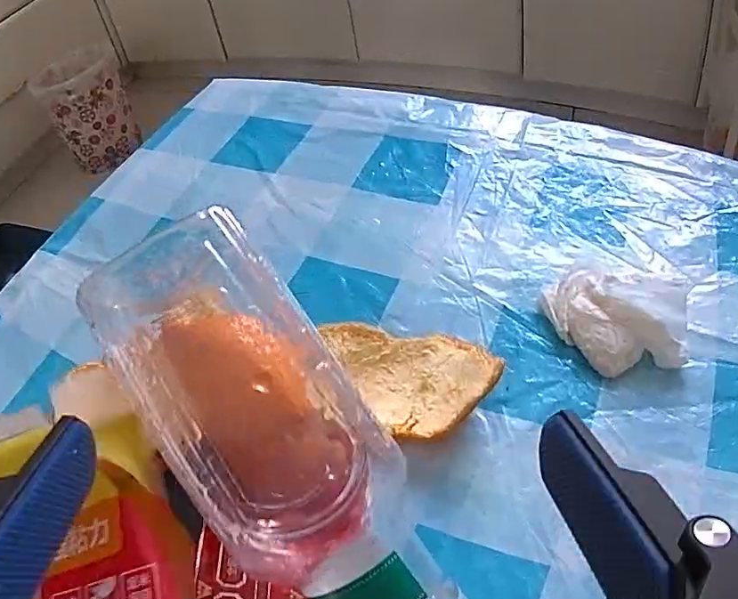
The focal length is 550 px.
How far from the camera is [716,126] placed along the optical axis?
2.417 ft

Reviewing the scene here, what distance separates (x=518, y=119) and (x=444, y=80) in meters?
0.832

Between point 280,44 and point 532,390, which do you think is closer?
point 532,390

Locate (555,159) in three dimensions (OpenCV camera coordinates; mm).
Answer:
(116, -84, 318)

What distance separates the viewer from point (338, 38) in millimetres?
1112

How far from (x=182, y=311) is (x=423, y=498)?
0.123m

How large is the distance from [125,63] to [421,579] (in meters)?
1.596

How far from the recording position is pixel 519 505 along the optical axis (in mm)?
197

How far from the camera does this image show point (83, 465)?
0.321 feet

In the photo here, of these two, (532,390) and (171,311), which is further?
(532,390)

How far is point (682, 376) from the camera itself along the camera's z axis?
219mm

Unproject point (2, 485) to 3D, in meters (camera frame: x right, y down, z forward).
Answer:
(-0.064, 0.034, 0.077)

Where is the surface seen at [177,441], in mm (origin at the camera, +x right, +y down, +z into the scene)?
(-47, 36, 127)

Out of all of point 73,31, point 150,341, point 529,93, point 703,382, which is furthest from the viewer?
point 73,31

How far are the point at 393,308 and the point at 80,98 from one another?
1050mm

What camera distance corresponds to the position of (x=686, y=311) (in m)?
0.239

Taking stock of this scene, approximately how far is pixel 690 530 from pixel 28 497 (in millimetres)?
109

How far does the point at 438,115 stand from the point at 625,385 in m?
0.225

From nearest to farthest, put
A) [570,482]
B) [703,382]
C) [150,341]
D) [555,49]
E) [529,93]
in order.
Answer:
[570,482] < [150,341] < [703,382] < [555,49] < [529,93]

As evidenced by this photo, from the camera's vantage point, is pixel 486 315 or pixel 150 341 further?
pixel 486 315

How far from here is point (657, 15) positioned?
791mm

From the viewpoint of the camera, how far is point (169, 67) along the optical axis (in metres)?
1.333

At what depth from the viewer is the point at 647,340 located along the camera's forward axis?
0.223m
